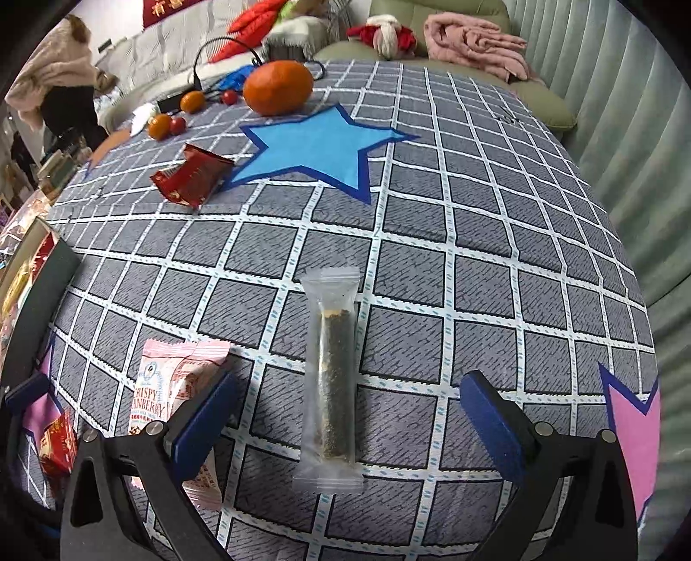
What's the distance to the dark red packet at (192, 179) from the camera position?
About 15.3 cm.
